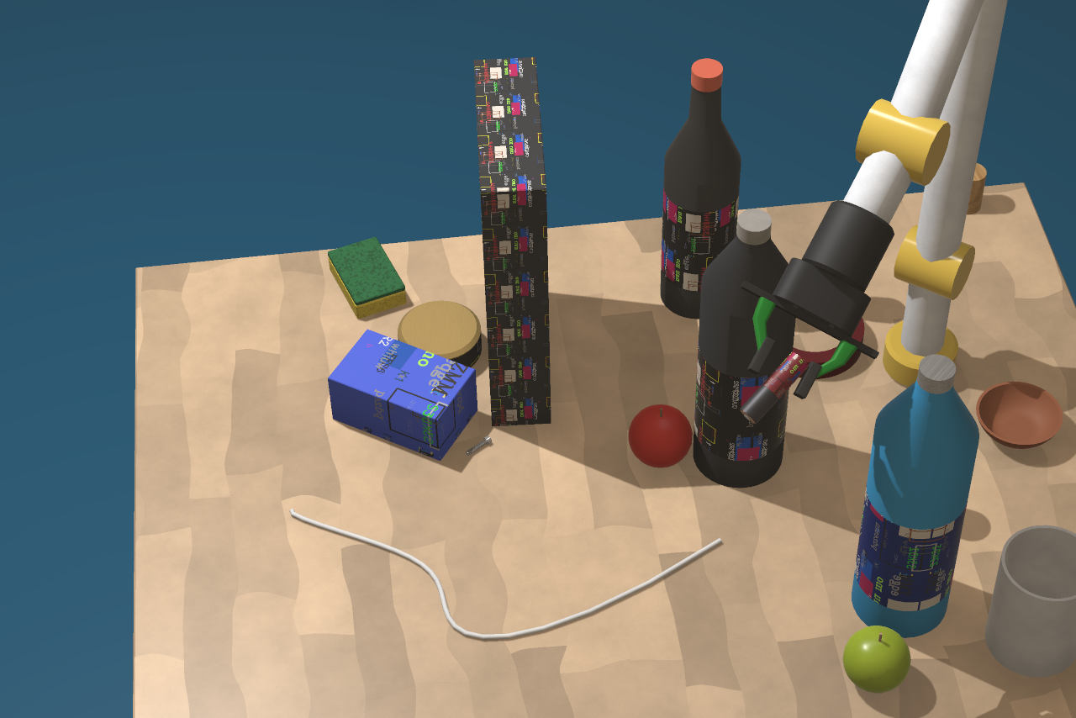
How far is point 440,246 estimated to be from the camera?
2369 millimetres

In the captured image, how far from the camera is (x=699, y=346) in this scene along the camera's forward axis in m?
2.036

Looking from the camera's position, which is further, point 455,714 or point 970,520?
point 970,520

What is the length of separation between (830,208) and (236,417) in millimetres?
694

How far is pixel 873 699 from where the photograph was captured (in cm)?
195.2

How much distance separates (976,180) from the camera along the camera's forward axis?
2.355m

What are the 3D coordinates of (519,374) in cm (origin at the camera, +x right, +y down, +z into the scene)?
(-1.8, 1.5, 213.4)

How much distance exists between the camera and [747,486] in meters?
2.125

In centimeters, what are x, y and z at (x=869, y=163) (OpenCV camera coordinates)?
(27.3, -16.1, 181.0)

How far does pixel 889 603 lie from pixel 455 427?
467mm

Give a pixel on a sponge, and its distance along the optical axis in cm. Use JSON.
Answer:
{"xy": [366, 277], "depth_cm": 229.9}

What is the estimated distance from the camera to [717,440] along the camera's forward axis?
2087 millimetres

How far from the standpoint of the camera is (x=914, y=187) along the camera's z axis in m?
3.327

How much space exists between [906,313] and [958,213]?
5.75 inches

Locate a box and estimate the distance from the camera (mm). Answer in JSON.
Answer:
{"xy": [514, 240], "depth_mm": 2005}

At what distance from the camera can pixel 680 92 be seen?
3.491 metres

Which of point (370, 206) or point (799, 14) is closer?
point (370, 206)

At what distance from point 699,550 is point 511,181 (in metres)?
0.395

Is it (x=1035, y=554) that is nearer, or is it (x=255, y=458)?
(x=1035, y=554)
